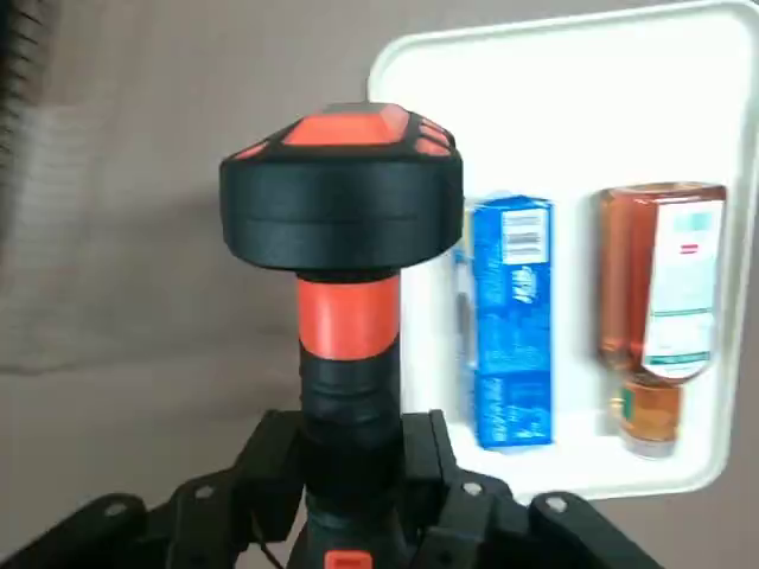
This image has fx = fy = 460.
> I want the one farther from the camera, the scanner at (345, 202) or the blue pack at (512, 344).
The blue pack
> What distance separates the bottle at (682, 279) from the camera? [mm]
Around 290 millimeters
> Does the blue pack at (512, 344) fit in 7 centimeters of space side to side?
Yes
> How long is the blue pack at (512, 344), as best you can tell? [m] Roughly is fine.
Around 0.18 meters
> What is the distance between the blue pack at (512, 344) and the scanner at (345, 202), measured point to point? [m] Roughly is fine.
Around 0.25 meters
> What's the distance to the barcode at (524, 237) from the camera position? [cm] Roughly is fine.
Around 29 centimeters
